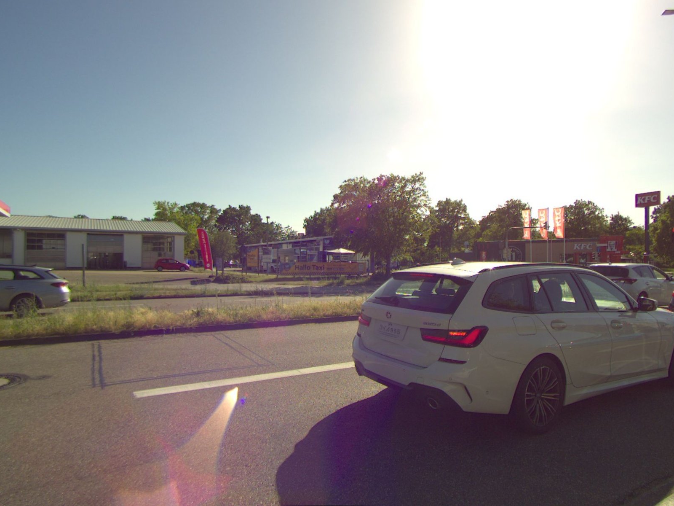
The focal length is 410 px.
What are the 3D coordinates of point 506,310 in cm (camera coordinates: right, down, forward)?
(148, 48, 364)

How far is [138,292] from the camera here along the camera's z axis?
19.2 m

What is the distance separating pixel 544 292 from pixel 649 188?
95.5m

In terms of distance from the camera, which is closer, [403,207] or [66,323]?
[66,323]

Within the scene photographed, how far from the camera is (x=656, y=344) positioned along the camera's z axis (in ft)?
15.8

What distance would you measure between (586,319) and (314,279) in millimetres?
26766

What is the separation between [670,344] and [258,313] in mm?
7156

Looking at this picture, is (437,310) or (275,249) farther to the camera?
(275,249)

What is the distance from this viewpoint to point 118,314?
795 centimetres

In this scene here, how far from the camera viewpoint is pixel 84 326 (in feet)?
24.5

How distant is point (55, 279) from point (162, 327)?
6.36 m

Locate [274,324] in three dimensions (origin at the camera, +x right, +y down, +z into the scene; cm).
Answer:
(-135, 149, 898)

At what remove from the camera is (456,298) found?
11.2 ft

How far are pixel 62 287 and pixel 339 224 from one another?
22.2 m

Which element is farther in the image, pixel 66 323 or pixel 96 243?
pixel 96 243

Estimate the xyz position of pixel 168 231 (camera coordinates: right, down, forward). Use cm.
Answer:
(-2199, -267, 5384)

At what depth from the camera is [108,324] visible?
765 centimetres

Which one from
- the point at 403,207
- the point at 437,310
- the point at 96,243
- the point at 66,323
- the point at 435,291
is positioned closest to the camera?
the point at 437,310

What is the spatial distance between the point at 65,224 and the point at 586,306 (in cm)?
5541

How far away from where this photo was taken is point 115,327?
7573mm

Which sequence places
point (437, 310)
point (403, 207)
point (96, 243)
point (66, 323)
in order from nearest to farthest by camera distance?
point (437, 310) < point (66, 323) < point (403, 207) < point (96, 243)

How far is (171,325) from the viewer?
26.1 feet

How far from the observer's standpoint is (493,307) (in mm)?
3618
